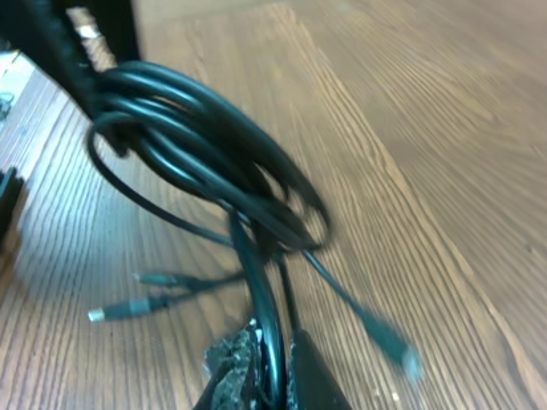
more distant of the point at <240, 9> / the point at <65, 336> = the point at <240, 9>
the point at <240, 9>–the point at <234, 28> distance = 86 millimeters
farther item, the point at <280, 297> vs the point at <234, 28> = the point at <234, 28>
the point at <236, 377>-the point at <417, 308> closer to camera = the point at <236, 377>
